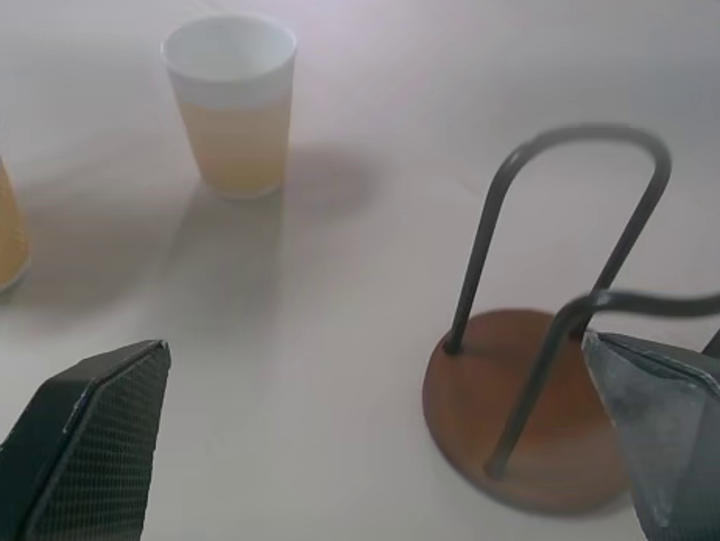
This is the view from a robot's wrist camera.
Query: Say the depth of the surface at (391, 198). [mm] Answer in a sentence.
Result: The camera sees the surface at (391, 198) at a depth of 394 millimeters.
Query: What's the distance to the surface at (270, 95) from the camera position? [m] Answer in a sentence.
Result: From the lens, the surface at (270, 95) is about 0.335 meters away.
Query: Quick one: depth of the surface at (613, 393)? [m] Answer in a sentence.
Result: The surface at (613, 393) appears at a camera distance of 0.097 meters.
